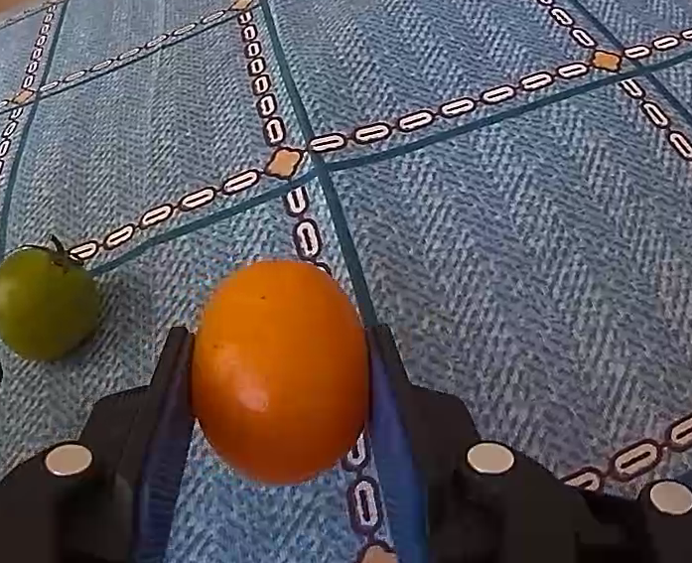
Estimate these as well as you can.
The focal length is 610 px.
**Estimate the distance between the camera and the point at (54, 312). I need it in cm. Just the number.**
16.2

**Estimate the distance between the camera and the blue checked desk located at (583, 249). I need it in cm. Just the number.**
16.2

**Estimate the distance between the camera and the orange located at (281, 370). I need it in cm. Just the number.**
10.5

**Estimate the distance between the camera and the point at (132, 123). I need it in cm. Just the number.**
24.0

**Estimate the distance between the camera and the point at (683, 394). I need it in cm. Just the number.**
13.3

